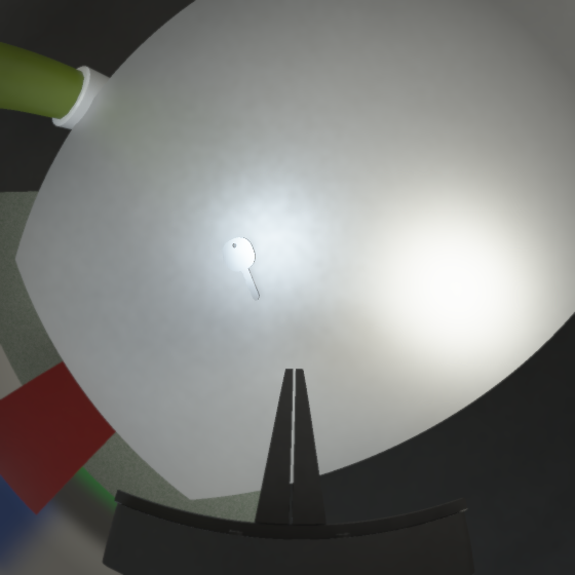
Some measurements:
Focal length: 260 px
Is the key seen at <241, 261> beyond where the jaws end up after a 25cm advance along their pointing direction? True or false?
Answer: false
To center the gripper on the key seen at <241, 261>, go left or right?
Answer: left
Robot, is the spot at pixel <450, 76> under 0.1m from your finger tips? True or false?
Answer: false
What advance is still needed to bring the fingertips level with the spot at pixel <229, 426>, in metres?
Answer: 0.047m
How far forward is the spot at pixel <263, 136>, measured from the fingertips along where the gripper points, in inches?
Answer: 5.5in
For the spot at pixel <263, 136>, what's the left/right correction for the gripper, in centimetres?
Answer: 2.8cm left
